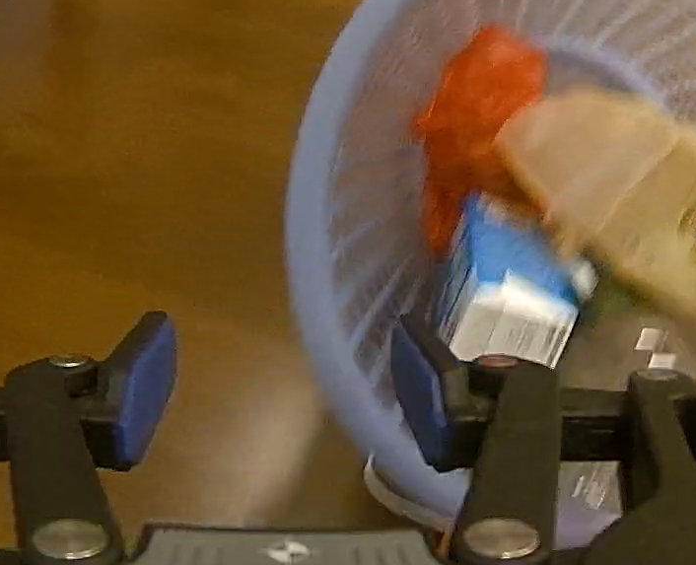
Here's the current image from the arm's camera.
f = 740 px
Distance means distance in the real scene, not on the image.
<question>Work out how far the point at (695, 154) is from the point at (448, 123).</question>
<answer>11.8 cm</answer>
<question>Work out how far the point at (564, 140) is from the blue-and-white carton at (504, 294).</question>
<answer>8.6 cm</answer>
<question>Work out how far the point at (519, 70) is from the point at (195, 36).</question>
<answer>33.6 cm</answer>
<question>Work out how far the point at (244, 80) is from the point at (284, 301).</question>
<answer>20.9 cm</answer>
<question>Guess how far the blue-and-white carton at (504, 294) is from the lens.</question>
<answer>25.0 cm</answer>
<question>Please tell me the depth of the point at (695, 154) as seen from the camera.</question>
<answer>26.3 cm</answer>
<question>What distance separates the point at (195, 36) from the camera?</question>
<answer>57.0 cm</answer>
